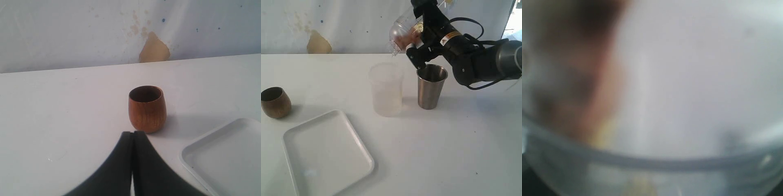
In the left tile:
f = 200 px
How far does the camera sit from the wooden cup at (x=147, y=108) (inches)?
Looks like 14.1 in.
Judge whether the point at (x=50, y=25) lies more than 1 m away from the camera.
No
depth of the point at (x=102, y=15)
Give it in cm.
It's about 66.2 cm away.
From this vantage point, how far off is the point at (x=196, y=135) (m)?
I'd say 0.379 m.
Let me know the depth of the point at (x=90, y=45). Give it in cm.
Its depth is about 72.4 cm.
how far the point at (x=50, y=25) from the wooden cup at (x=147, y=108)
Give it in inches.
approx 20.5 in
